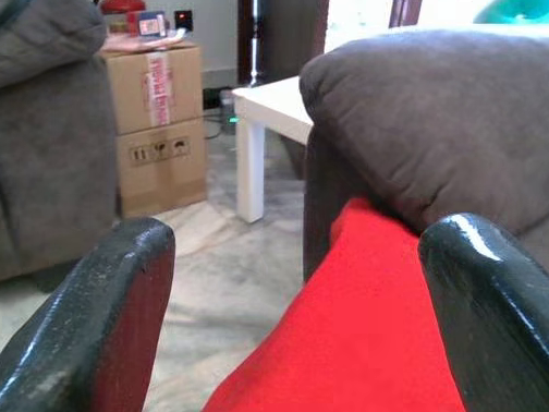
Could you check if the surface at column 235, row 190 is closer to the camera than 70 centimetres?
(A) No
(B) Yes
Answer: A
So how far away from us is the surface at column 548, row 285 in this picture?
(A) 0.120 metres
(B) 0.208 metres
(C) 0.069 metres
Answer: C
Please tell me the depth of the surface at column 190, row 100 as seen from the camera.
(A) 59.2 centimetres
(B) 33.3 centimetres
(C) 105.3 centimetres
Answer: C
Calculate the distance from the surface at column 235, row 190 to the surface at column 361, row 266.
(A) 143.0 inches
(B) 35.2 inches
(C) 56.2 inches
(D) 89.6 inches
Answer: B
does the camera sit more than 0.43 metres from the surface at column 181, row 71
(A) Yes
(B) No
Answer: A
